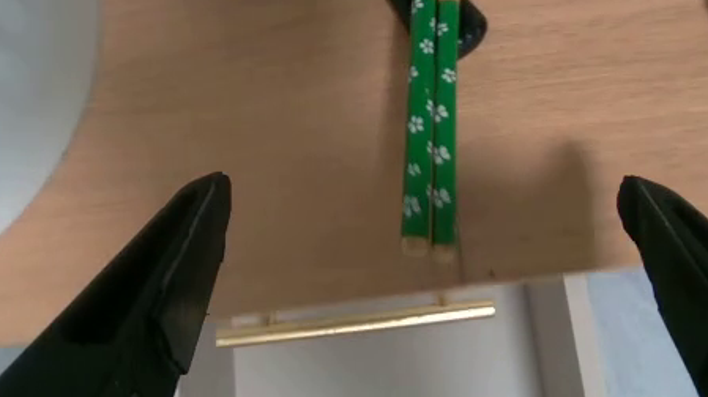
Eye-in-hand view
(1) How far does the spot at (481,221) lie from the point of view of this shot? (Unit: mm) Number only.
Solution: 163
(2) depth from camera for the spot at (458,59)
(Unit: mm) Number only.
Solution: 172
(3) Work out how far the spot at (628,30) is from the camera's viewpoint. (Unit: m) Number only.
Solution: 0.170
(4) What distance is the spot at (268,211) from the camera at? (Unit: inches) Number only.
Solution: 6.7
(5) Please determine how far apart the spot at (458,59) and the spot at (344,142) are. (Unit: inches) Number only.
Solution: 1.9
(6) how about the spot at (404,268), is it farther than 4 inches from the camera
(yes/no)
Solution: yes
